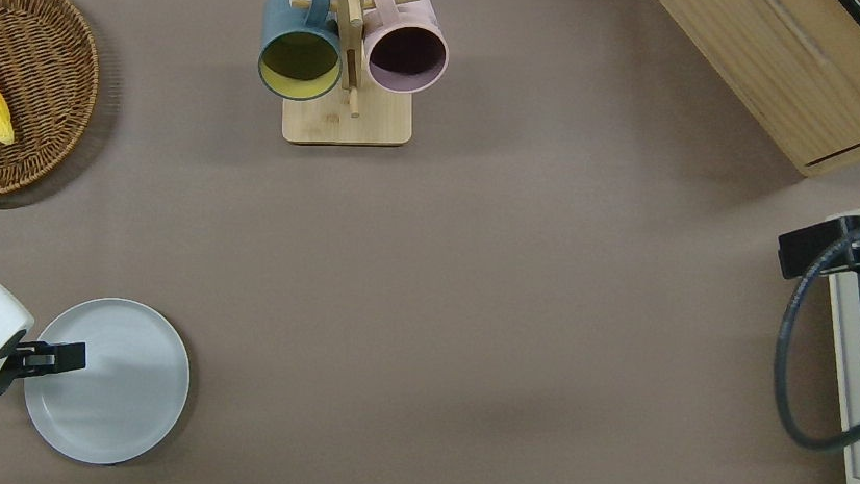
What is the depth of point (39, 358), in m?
0.704
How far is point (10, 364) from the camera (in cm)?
67.4
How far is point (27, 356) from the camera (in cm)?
70.6
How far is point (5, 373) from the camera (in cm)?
66.7
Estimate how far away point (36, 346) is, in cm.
73.5
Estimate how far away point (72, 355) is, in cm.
73.1
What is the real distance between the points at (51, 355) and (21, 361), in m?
0.027
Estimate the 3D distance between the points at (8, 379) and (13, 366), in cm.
1.2
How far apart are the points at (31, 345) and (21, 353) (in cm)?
3.3
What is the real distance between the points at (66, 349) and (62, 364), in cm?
1.6
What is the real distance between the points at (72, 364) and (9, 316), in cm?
13.0
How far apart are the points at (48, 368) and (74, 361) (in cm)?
4.8
